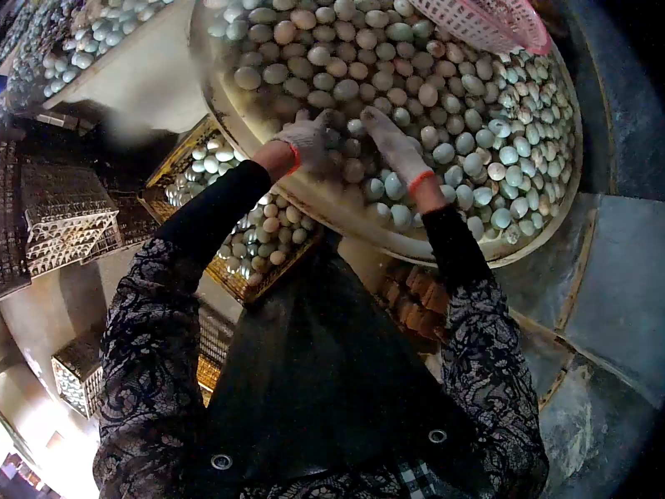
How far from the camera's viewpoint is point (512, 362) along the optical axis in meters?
0.197

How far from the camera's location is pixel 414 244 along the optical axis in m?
0.401

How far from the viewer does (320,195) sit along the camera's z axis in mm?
409

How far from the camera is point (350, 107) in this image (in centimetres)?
41.4

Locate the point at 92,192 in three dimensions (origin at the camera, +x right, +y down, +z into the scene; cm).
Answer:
(-83.5, -21.5, 58.2)

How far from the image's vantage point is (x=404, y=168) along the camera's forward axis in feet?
1.162

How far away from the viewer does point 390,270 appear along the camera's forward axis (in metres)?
1.184

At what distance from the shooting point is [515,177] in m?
0.432

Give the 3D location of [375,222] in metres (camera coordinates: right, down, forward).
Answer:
(0.073, -0.047, 0.428)

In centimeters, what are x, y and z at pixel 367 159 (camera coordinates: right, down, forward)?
(6.5, -16.2, 43.7)

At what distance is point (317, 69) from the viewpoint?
15.32 inches

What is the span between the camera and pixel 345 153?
428 mm
